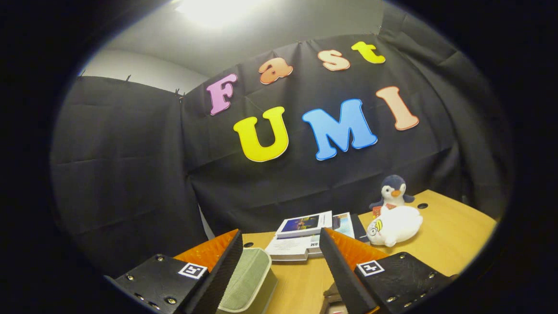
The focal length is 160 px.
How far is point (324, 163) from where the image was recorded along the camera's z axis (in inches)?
32.06

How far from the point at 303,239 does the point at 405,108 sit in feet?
3.053

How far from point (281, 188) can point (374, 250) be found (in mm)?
808

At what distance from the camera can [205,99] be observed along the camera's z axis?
1059mm

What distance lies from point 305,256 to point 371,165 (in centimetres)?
61.0

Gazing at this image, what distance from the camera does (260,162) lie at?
91.5 centimetres

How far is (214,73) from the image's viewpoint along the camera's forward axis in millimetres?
2109

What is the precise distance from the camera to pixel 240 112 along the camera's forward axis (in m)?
0.967

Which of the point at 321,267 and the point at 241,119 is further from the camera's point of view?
the point at 241,119

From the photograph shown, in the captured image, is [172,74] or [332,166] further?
[172,74]

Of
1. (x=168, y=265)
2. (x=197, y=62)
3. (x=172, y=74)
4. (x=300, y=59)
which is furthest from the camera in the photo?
(x=197, y=62)

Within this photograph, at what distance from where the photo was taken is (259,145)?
918 mm

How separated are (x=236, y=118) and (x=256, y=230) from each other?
841 millimetres

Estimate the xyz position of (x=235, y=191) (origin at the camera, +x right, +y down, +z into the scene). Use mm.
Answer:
(-280, 251, 956)

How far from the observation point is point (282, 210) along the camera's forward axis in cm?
86.4

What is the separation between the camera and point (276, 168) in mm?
889

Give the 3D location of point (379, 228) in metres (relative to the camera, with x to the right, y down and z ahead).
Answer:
(0.317, 0.249, 0.375)
